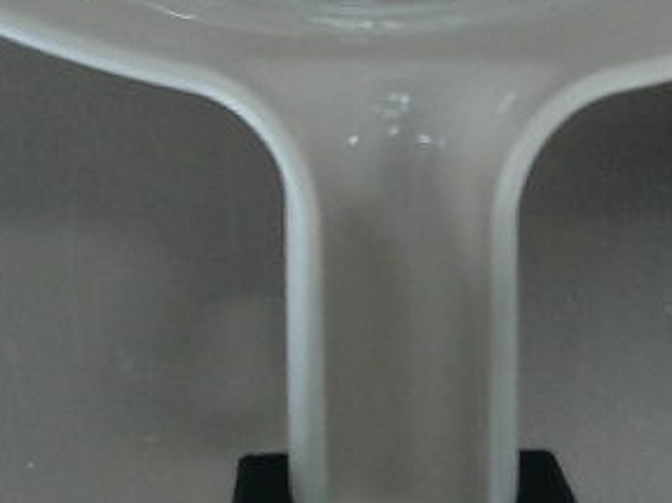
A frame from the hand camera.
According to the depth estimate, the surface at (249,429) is 25.2 centimetres from the camera.
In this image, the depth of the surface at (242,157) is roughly 23.3 centimetres.
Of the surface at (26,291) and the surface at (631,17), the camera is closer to the surface at (631,17).
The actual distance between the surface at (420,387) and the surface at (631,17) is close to 6.7 centimetres.
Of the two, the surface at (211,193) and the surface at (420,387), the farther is the surface at (211,193).
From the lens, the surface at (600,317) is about 24.8 centimetres away.
